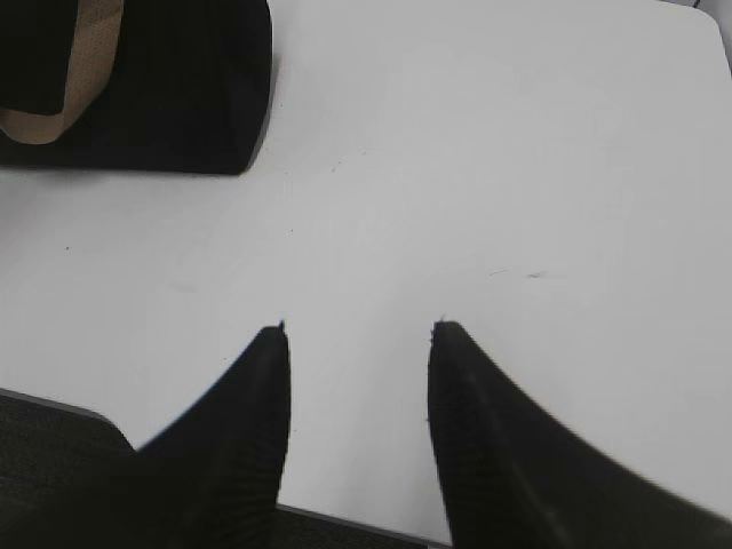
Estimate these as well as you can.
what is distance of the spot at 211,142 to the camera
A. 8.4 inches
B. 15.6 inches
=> B. 15.6 inches
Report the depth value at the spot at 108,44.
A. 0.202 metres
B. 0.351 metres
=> B. 0.351 metres
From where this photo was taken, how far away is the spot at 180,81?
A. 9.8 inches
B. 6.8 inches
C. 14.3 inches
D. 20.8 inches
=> C. 14.3 inches
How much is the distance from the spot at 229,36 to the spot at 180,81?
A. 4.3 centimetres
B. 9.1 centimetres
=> A. 4.3 centimetres
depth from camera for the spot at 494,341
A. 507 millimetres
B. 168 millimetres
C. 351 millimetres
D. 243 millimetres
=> C. 351 millimetres
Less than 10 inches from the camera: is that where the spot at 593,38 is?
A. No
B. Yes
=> A. No
